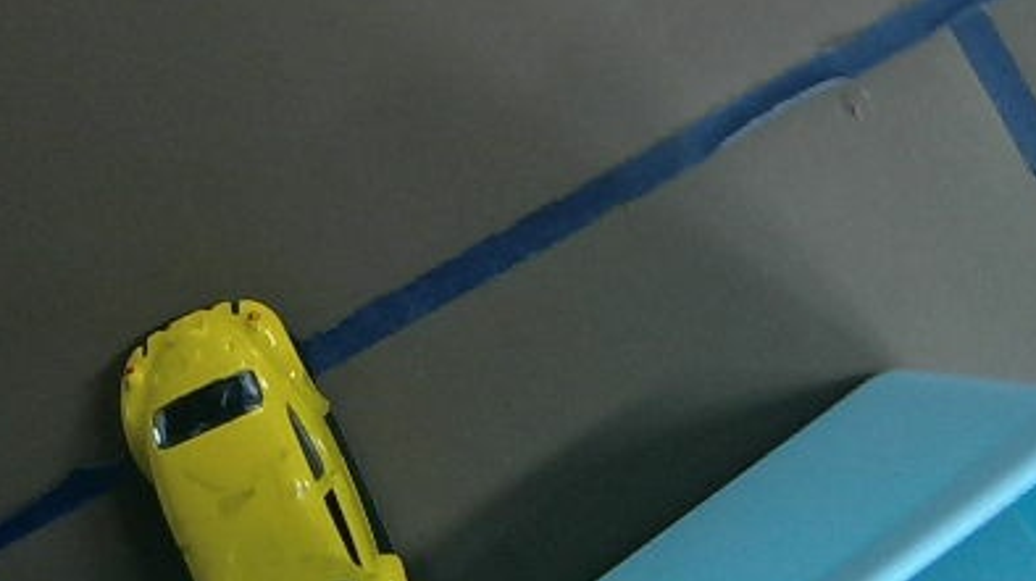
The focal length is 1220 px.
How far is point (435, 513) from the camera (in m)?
0.31
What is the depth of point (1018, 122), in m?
0.31
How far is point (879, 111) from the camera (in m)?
0.31
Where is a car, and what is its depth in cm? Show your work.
Location: (272, 521)
Opposite edges: (182, 558), (355, 481)
Size in pixels = √((355 - 182)² + (558 - 481)²) = 189 px
Actual size ≈ 4.2 cm
Distance = focal length × actual size / size in pixels = 1220 × 4.2 / 189 = 27.1 cm
